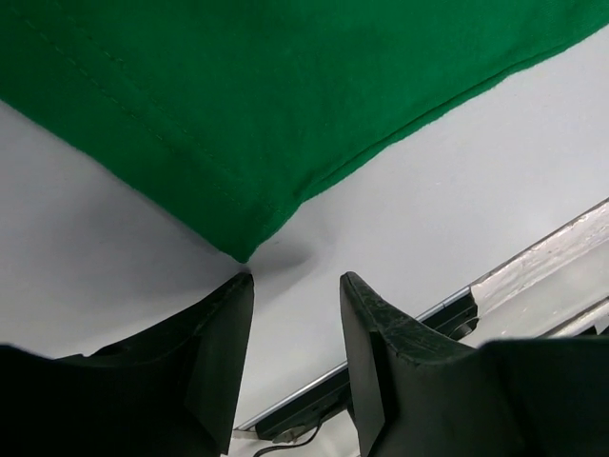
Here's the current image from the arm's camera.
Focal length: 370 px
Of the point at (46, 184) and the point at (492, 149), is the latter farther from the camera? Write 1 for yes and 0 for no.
1
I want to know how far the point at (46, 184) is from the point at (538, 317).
57.7 cm
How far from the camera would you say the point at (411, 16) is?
9.4 cm
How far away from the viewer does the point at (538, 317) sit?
50.5 cm
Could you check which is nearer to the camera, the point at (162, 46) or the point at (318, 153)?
the point at (162, 46)
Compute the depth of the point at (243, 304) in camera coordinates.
14.3 cm
